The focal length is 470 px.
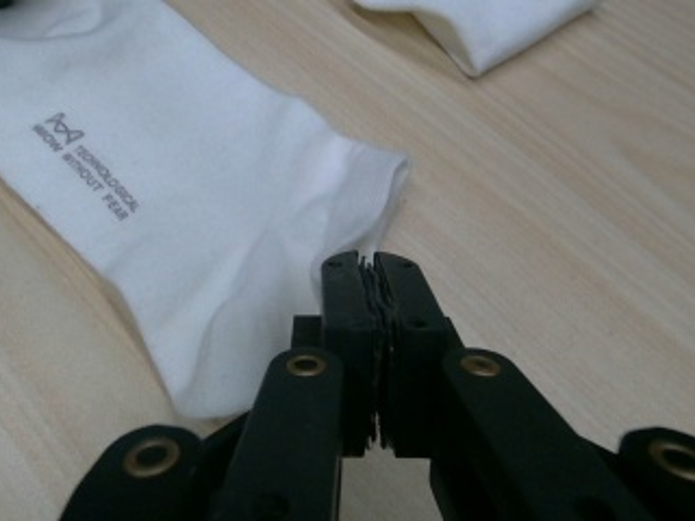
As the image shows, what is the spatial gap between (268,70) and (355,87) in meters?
0.03

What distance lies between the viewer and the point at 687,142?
183mm

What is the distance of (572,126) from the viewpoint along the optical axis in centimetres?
17.7

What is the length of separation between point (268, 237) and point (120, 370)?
0.05 m

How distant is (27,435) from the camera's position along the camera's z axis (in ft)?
0.35

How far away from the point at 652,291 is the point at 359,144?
0.10 metres

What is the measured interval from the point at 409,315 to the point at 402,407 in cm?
1.5

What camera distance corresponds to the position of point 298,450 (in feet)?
0.17

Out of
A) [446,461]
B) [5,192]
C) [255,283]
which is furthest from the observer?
[5,192]

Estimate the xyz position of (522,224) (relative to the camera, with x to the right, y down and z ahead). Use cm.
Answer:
(5.6, -1.2, 15.4)

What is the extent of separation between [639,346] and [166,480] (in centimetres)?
14.0

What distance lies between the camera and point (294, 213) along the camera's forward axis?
0.413 ft

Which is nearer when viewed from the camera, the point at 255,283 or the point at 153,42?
the point at 255,283

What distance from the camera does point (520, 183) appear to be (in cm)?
16.1

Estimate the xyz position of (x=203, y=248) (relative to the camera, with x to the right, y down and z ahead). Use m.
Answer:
(-0.037, -0.003, 0.119)

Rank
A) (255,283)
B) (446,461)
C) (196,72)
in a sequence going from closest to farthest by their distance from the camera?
(446,461), (255,283), (196,72)

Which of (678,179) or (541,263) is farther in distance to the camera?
(678,179)

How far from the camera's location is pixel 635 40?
20.5 cm

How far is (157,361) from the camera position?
0.383 feet

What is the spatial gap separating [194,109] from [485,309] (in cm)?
10.9

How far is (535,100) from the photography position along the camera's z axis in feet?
0.59

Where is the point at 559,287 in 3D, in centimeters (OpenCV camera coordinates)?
(6.4, 0.8, 14.7)

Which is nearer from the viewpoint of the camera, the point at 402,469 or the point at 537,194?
the point at 402,469
